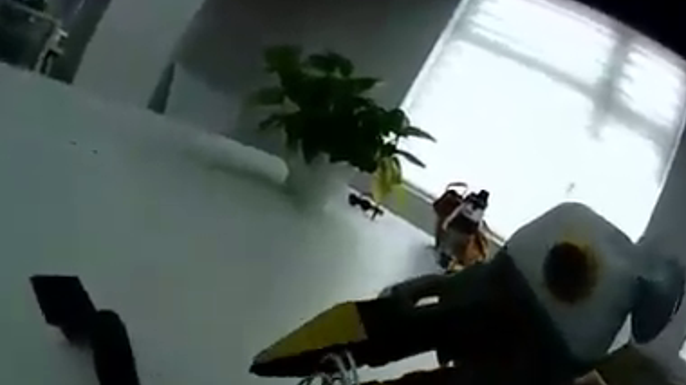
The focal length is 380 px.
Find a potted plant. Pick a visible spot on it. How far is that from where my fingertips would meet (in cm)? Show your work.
Where the fingertips would meet: at (342, 375), depth ≈ 12.4 cm
Potted plant: at (334, 123), depth ≈ 80.5 cm
Ahead = object depth − fingertip depth = 80.5 − 12.4 = 68.1 cm
Right of the fingertips ≈ -2.9 cm
Down from the fingertips ≈ -27.5 cm
Distance = √(ahead² + right² + down²) = √(68.1² + (-2.9)² + (-27.5)²) = 73.5 cm
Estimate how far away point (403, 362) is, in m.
0.346
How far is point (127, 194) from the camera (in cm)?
36.0
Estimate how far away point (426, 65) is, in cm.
234.0
